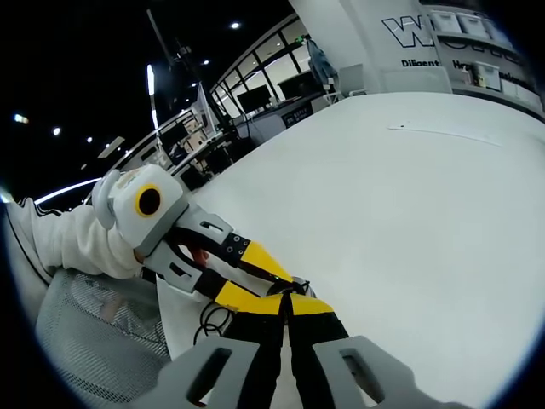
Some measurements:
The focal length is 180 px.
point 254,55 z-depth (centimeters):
292.0
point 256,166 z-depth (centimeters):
48.6
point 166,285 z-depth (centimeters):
24.4
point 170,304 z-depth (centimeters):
20.3
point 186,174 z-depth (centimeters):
311.0
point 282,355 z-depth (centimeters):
10.9
